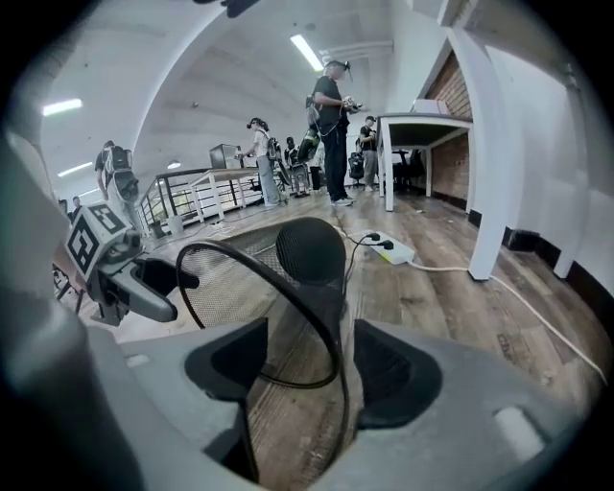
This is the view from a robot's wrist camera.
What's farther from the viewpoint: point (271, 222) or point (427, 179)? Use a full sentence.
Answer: Of point (271, 222) and point (427, 179), the one sitting further away is point (427, 179).
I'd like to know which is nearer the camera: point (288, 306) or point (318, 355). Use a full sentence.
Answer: Comparing point (288, 306) with point (318, 355), the nearer to the camera is point (318, 355).
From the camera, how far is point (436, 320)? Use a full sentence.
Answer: The image puts point (436, 320) at a depth of 223 millimeters.
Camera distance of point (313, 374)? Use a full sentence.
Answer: The distance between the lens and point (313, 374) is 190 millimeters.
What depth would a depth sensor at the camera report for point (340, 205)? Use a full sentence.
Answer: Looking through the camera, point (340, 205) is about 1557 millimeters away.
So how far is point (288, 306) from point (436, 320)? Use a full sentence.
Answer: The Euclidean distance from point (288, 306) to point (436, 320) measures 336 millimeters.
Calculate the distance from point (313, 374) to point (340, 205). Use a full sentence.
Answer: The distance of point (313, 374) from point (340, 205) is about 1554 millimeters.
